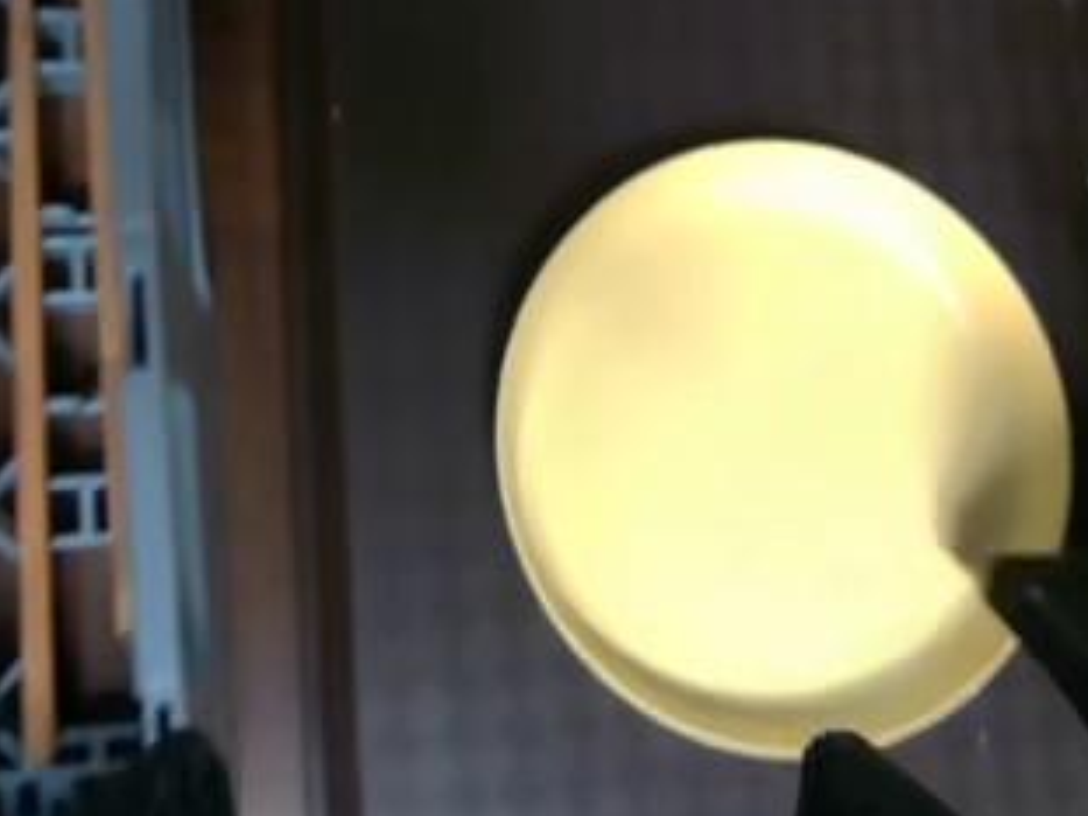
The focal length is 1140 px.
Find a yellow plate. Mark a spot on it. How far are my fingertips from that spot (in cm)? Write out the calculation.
Where the fingertips would meet: pixel (487, 796), depth ~ 9.5 cm
Yellow plate: pixel (781, 397), depth ~ 36.2 cm
Forward = object depth - fingertip depth = 36.2 - 9.5 = 26.7 cm
Right of the fingertips ~ 9.1 cm
Down from the fingertips ~ -3.3 cm
Straight-line distance = sqrt(forward**2 + right**2 + down**2) = sqrt(26.7**2 + 9.1**2 + (-3.3)**2) = 28.4 cm
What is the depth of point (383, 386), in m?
0.339
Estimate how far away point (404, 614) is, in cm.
33.2
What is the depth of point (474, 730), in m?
0.331
